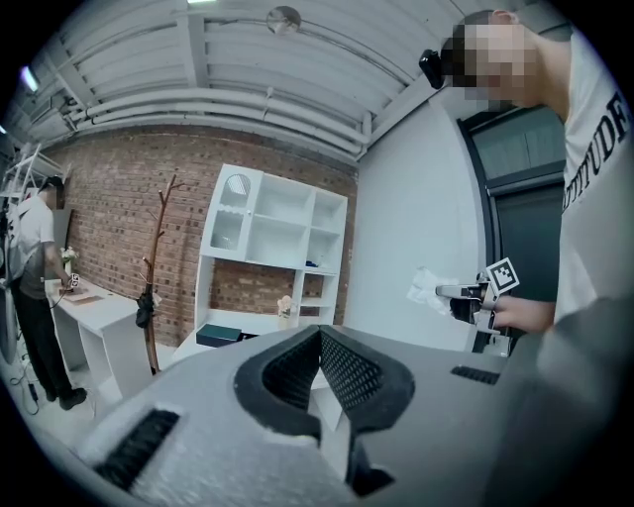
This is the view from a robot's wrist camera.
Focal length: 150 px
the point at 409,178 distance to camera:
1.01 m.
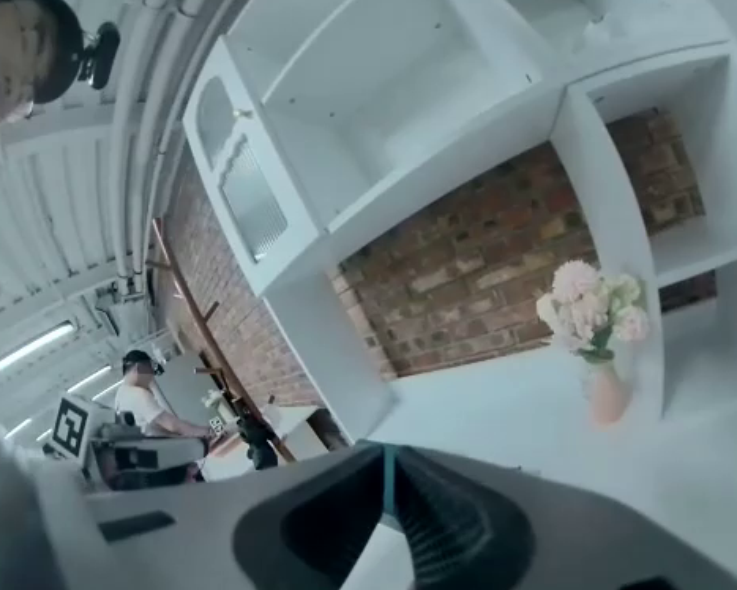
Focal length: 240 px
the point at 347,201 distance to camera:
0.50 m.
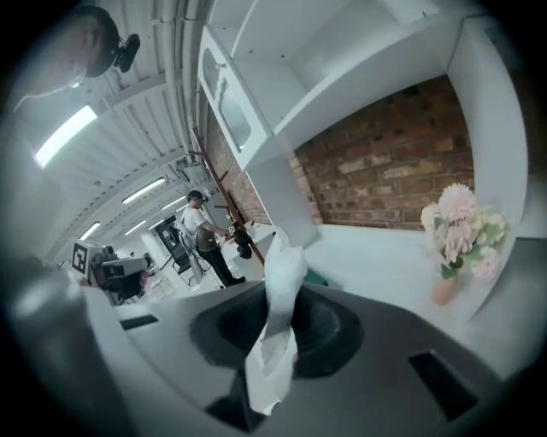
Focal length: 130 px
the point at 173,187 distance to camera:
3.77 m.
